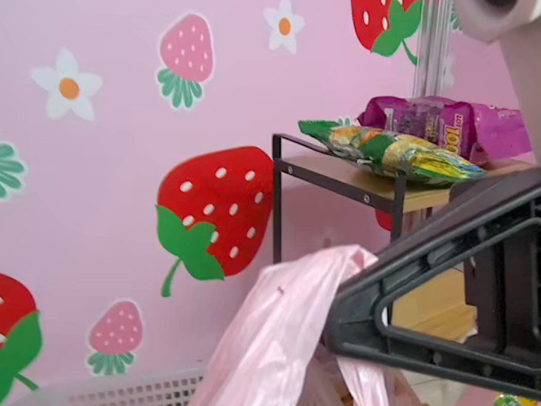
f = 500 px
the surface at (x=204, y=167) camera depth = 27 in
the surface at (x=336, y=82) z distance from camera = 31 in
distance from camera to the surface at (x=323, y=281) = 5 in
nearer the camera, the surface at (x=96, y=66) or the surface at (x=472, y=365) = the surface at (x=472, y=365)
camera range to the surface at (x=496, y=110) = 21 in
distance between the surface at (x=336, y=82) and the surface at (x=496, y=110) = 12 in
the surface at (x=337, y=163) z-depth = 22 in
